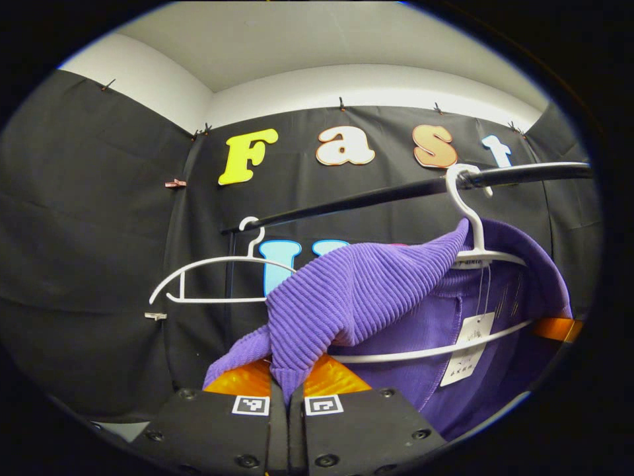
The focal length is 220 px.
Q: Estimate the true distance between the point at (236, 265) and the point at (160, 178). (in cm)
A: roughly 61.5 cm
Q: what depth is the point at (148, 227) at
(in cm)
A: roughly 69.2 cm
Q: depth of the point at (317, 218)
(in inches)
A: roughly 28.0 in
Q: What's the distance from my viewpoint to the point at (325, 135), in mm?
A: roughly 784 mm
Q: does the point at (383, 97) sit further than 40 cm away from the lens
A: yes
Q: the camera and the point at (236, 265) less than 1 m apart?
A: yes
